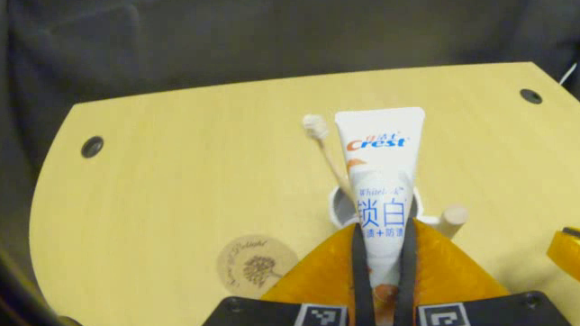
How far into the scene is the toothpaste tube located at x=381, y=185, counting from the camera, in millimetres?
133 millimetres.
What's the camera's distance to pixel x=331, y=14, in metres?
0.494 metres.
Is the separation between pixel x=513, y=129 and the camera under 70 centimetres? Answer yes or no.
Yes.
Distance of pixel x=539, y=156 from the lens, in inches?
13.9 inches.
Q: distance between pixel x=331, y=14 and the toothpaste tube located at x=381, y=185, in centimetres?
49.7 centimetres.
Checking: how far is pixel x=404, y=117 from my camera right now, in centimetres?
13.8 centimetres.
